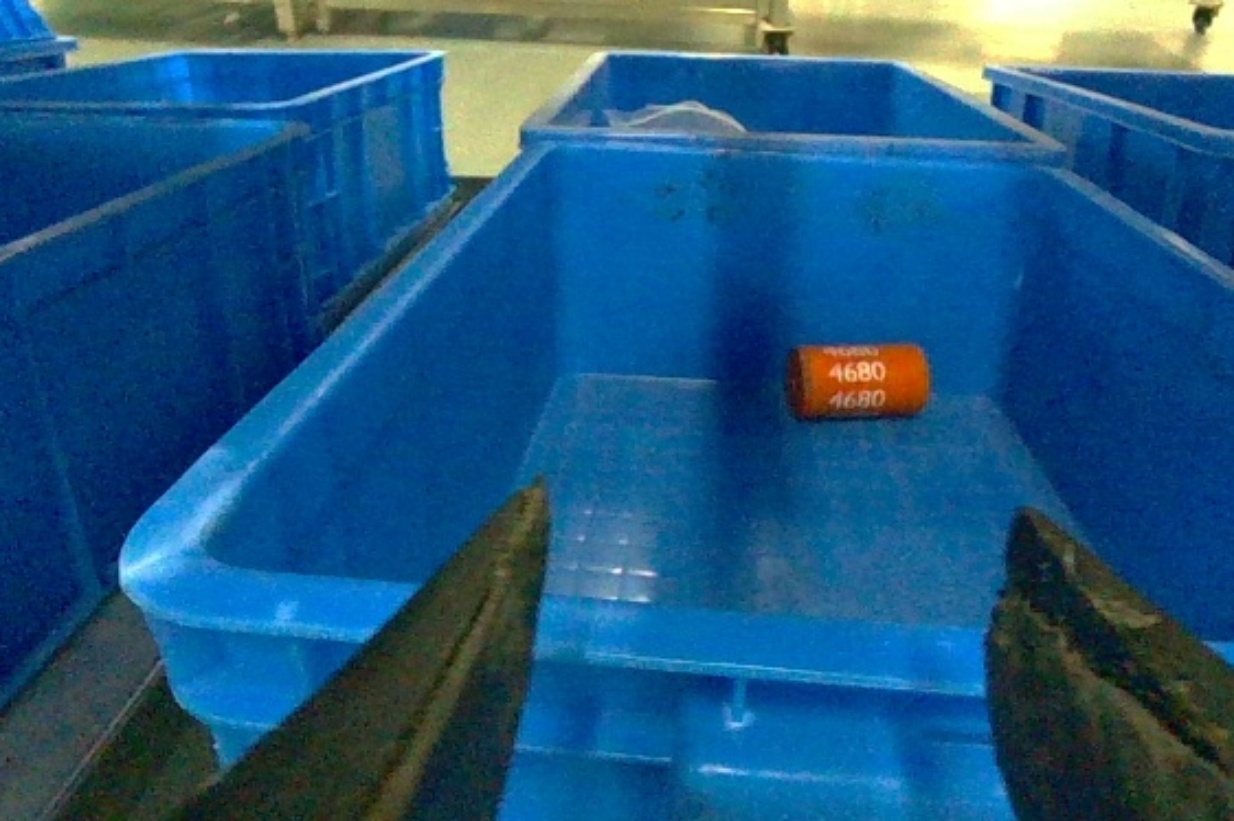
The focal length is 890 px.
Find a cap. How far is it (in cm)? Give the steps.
Pixel: (857, 383)
Edges: (788, 382), (929, 379)
Apparent span = sqrt((929 - 788)**2 + (382 - 379)**2) = 141 px
Real span ~ 8.5 cm
Distance from the camera = focal length * real span / apparent span = 890 * 8.5 / 141 = 53.7 cm
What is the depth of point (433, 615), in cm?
7.8
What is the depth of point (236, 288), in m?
0.496
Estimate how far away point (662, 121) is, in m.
0.761
